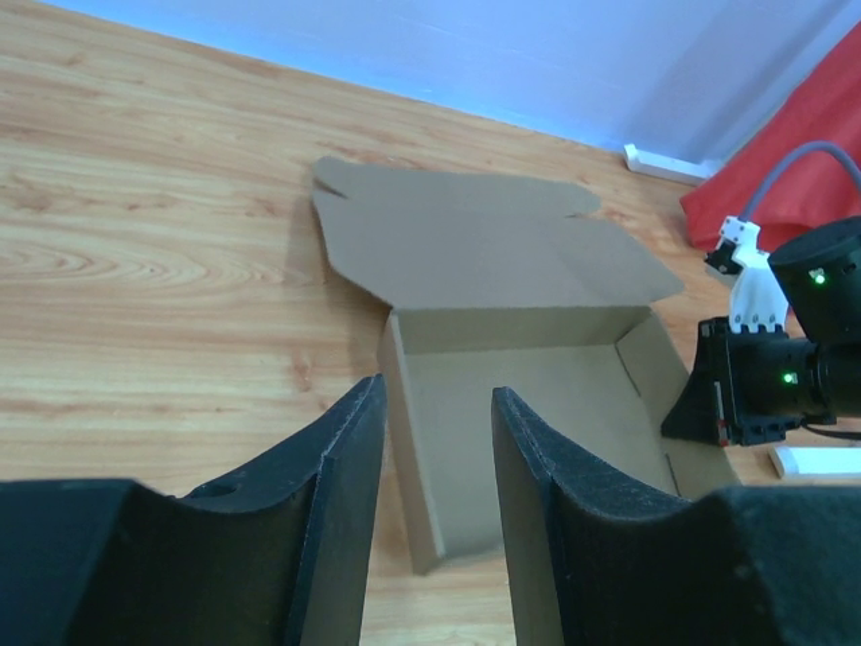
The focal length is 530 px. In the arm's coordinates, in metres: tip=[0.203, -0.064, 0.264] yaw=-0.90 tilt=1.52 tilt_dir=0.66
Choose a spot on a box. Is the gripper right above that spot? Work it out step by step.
Box: pixel (509, 290)
Where the gripper would land: (299, 575)
Offset right in the image ≈ 0.139 m
Offset up in the image ≈ 0.249 m
Image right, in the arm's axes = (cos(yaw), sin(yaw)) = (cos(-0.90), sin(-0.90)) = (0.622, -0.783)
Image up, in the arm's axes = (-sin(yaw), cos(yaw)) = (0.783, 0.622)
Move = offset right × image right + offset up × image up = 0.139 × (0.622, -0.783) + 0.249 × (0.783, 0.622) = (0.281, 0.046) m
Target = tip + move = (0.203, -0.064) + (0.281, 0.046) = (0.484, -0.018) m
Length of the move = √(0.281² + 0.046²) = 0.285 m
Lined up (within 0.02 m)? 0.285 ≥ 0.02, so no
